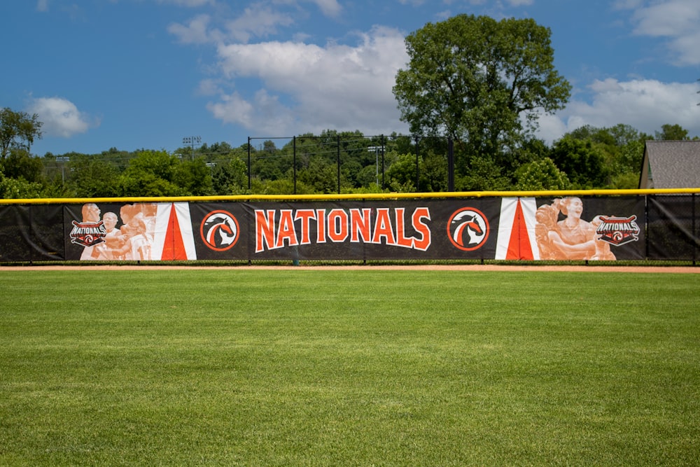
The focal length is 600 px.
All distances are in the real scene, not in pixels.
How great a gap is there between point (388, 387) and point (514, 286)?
23.7 feet

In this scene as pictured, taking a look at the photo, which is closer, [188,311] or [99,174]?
[188,311]

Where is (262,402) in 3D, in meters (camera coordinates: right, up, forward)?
(-0.70, -1.36, 4.83)

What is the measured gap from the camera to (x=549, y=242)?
1611 centimetres

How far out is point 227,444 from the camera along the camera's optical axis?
4.01m

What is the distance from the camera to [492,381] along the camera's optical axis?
5.34m

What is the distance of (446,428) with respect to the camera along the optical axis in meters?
4.22

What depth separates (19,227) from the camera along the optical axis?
58.4 feet

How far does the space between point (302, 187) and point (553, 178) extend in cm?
2024

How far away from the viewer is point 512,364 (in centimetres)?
591

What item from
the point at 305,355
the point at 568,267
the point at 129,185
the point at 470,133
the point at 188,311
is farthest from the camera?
the point at 129,185

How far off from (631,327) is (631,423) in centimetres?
374

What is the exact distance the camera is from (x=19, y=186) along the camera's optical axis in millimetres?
31875

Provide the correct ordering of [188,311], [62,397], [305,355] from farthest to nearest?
[188,311] > [305,355] > [62,397]

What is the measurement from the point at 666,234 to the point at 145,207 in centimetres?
1448

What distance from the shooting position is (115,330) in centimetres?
773

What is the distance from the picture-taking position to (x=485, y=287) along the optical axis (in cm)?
1170

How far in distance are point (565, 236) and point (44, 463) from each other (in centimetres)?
1460

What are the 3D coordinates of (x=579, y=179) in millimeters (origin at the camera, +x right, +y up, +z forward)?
(24550, 5754, 63844)

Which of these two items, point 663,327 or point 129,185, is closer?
point 663,327

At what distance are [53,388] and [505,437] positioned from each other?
12.7 ft

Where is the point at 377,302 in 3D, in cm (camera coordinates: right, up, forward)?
(46, -114, 992)

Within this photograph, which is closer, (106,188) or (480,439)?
(480,439)
